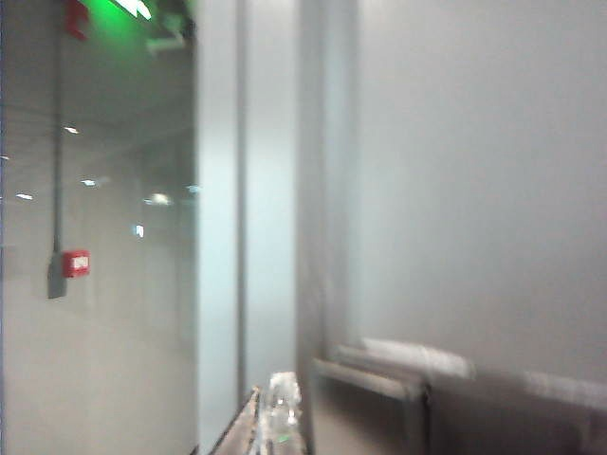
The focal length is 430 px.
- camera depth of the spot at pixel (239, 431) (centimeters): 7.9
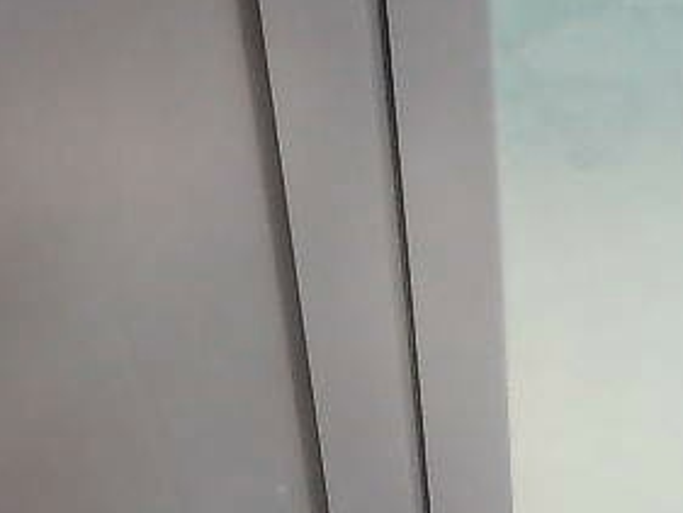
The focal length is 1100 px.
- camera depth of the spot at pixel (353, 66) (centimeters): 27.6
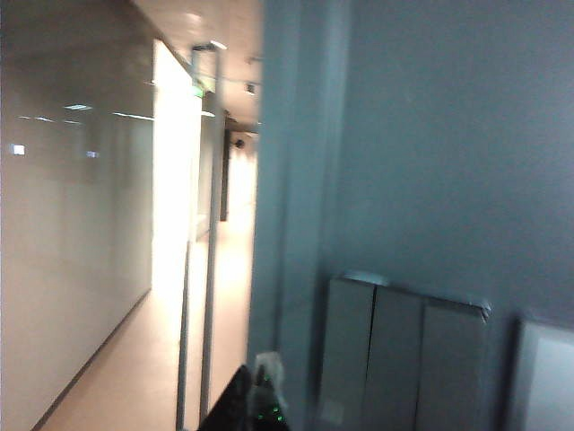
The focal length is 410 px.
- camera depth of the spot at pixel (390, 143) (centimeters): 23.6
